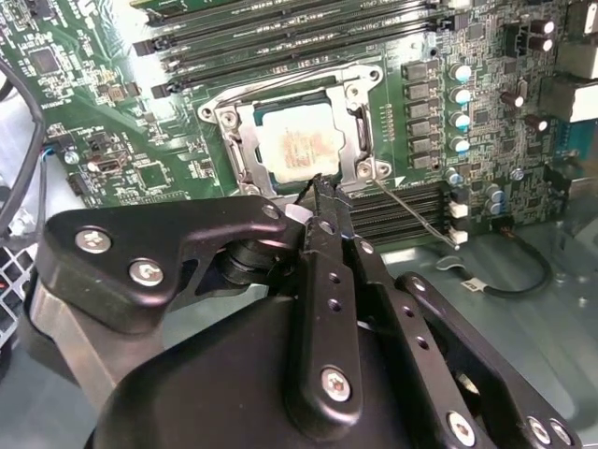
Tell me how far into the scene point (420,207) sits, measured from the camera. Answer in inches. Approximately 9.4 inches.
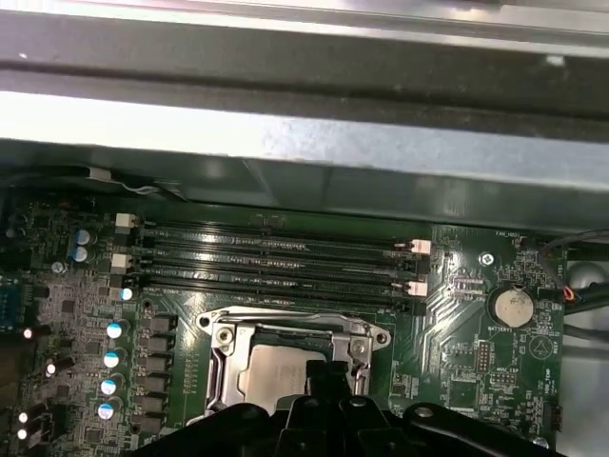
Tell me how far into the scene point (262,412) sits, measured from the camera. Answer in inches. Approximately 4.3 inches.
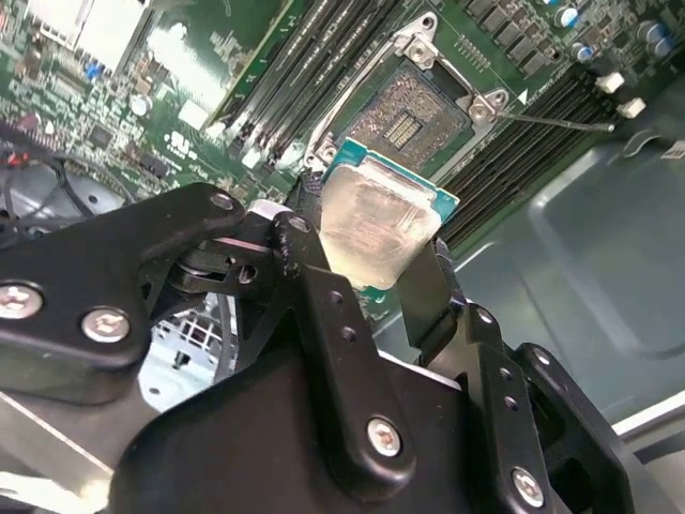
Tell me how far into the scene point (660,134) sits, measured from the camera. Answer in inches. Approximately 8.4 inches.
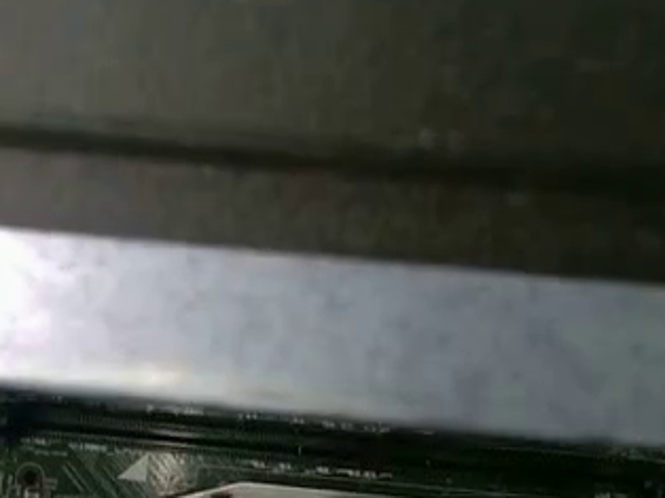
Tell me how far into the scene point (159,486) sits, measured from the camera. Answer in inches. Approximately 7.4 inches.
